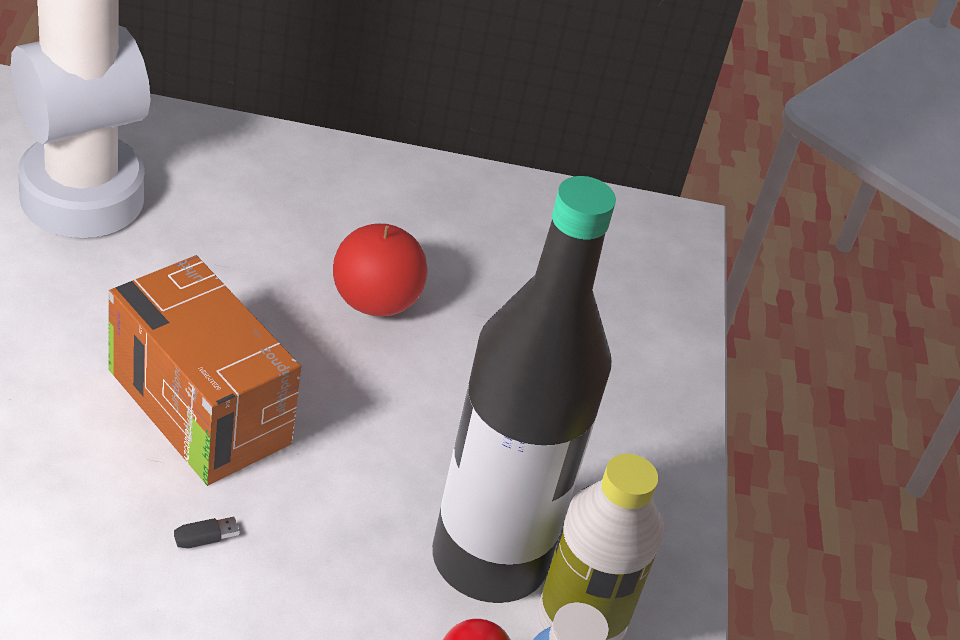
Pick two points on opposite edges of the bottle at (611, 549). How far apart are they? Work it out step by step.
True size ≈ 5.5 cm
Edges: (561, 533), (652, 562)
Size in the image = √((652 − 561)² + (562 − 533)²) = 96 px
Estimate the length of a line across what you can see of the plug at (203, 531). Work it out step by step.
True size ≈ 3.9 cm
Edges: (175, 538), (237, 525)
Size in the image = √((237 − 175)² + (538 − 525)²) = 63 px
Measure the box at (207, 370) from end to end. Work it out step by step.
True size ≈ 14.5 cm
Edges: (131, 281), (276, 451)
Size in the image = √((276 − 131)² + (451 − 281)²) = 223 px
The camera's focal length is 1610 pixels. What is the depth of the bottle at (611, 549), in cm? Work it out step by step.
Distance = focal length × true size ÷ size in the image = 1610 × 5.5 ÷ 96 = 92.2 cm
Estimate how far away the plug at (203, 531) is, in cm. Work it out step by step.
Distance = focal length × true size ÷ size in the image = 1610 × 3.9 ÷ 63 = 99.7 cm
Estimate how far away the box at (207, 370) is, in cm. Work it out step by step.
Distance = focal length × true size ÷ size in the image = 1610 × 14.5 ÷ 223 = 104.7 cm
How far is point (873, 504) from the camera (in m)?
2.340
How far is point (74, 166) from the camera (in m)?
1.145
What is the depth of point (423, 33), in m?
1.570
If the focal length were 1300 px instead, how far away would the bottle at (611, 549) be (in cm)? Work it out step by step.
Distance = focal length × true size ÷ size in the image = 1300 × 5.5 ÷ 96 = 74.5 cm
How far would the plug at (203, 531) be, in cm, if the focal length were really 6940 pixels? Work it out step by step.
Distance = focal length × true size ÷ size in the image = 6940 × 3.9 ÷ 63 = 429.6 cm
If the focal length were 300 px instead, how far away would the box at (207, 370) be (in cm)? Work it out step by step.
Distance = focal length × true size ÷ size in the image = 300 × 14.5 ÷ 223 = 19.5 cm
